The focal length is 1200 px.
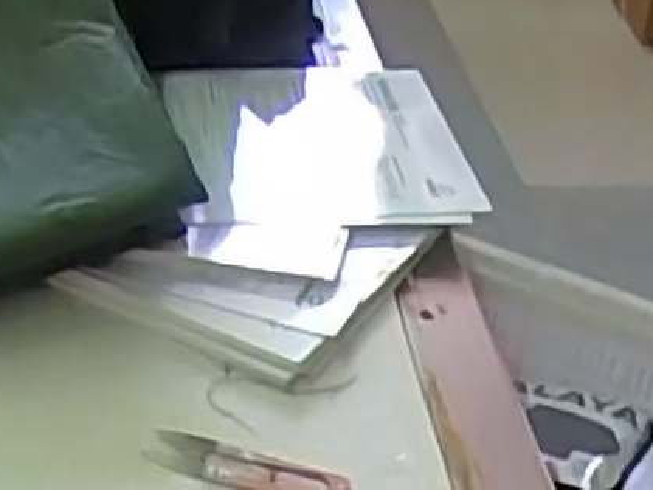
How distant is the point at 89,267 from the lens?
0.674m

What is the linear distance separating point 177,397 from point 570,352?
39.92 inches

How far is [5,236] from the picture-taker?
0.607 metres

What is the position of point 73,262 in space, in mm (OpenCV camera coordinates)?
(-141, 10, 666)

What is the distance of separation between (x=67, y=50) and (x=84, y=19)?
0.073 feet

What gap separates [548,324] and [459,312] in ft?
2.822

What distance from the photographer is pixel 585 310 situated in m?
1.532

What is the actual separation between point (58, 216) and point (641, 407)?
1091 millimetres

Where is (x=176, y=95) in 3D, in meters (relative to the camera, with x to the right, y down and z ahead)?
(-0.107, -0.107, 0.853)

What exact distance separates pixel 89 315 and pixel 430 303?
19.7 centimetres

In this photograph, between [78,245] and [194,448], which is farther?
[78,245]

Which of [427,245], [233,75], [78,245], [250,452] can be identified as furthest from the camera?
[233,75]

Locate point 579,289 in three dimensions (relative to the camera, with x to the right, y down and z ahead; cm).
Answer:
(31.3, 5.5, 151.3)

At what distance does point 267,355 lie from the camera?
0.634 m

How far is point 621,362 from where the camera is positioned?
1.539 m

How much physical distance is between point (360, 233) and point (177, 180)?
0.130 m

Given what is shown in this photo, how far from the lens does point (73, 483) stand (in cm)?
56.1

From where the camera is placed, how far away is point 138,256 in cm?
68.2

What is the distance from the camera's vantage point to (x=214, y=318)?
65.3 cm

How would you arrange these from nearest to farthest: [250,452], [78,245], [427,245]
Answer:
[250,452], [78,245], [427,245]

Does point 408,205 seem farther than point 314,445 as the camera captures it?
Yes

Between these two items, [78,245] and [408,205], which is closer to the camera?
[78,245]

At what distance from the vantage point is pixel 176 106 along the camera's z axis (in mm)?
840
